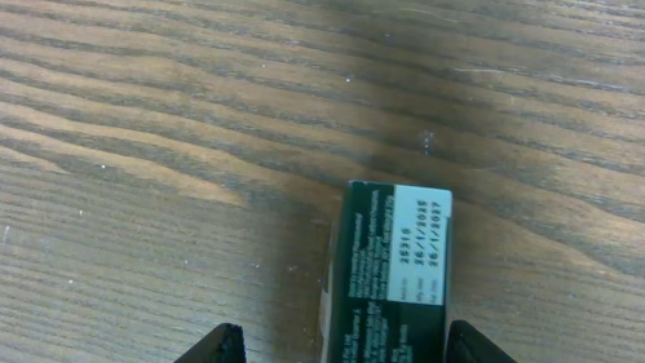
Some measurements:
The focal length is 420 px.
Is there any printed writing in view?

Yes, there is.

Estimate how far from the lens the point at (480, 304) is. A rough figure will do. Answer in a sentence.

It's roughly 146 millimeters from the lens.

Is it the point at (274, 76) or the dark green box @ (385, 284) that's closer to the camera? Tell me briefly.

Looks like the dark green box @ (385, 284).

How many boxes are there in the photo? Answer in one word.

One

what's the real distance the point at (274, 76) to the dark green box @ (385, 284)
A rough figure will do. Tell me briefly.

Around 113 millimeters, point to point.

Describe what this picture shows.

A dark green box with small pale print and a light label panel sits on a brown wooden surface, with the black tips of a gripper at the bottom edge.

